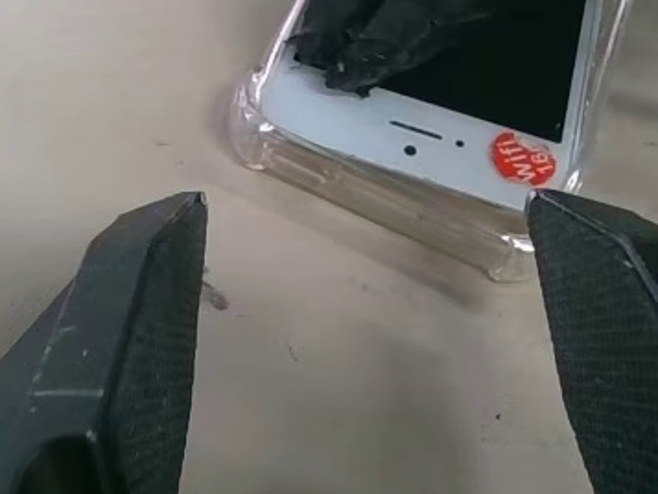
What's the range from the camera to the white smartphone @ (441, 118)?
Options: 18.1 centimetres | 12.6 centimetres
12.6 centimetres

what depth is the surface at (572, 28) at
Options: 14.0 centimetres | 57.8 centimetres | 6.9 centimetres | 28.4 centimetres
14.0 centimetres

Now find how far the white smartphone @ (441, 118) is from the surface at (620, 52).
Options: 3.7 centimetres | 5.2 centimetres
5.2 centimetres

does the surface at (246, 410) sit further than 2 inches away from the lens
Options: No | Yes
Yes

